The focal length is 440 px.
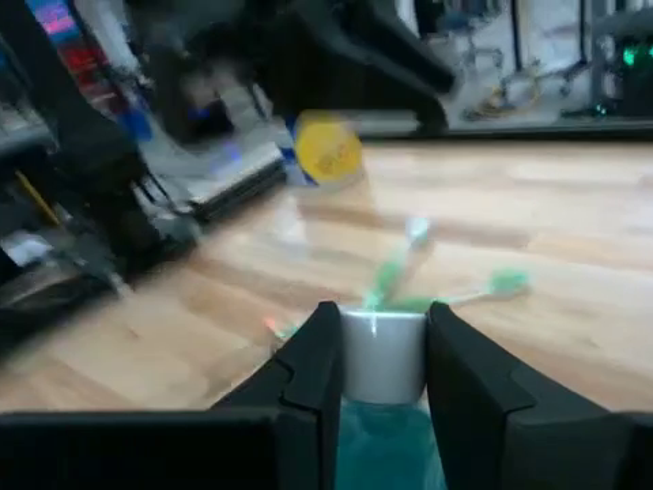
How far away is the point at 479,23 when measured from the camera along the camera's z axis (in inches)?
189.42

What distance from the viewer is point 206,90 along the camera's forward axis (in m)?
0.185

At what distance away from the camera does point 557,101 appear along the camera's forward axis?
3235 mm

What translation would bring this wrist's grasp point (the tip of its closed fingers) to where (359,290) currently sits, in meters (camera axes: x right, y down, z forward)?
(0.015, 0.020, 0.266)

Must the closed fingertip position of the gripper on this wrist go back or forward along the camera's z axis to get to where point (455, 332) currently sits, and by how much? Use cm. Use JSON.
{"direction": "back", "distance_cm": 2.3}

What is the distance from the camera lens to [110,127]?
1.549 ft

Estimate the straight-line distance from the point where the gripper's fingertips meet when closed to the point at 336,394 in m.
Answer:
0.030

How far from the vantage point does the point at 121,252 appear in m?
0.519

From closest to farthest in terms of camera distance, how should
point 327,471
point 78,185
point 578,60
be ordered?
1. point 327,471
2. point 78,185
3. point 578,60

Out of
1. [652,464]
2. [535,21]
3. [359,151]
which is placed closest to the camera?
[652,464]

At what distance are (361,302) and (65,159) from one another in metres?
0.332

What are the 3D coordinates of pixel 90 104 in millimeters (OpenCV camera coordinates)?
(-245, -146, 464)

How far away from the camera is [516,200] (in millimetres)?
431

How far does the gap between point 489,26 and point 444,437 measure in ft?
19.262

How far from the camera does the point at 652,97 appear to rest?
247.8cm

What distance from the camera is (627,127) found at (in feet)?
1.530

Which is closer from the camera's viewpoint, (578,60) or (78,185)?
(78,185)

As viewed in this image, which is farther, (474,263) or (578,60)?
(578,60)

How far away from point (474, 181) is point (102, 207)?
414mm

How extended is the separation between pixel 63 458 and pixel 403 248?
38.4 centimetres

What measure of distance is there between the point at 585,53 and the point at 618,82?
3.383 ft

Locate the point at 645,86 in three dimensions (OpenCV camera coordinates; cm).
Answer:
(185.0, -91.8, 247.3)

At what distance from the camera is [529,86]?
3.616 m

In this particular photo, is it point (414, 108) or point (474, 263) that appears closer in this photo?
point (414, 108)

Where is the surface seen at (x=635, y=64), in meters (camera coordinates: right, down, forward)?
(1.778, -1.035, 2.453)

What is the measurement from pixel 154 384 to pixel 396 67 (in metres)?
0.292

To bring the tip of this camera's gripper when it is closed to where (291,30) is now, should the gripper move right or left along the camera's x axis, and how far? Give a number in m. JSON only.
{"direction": "left", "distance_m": 0.029}
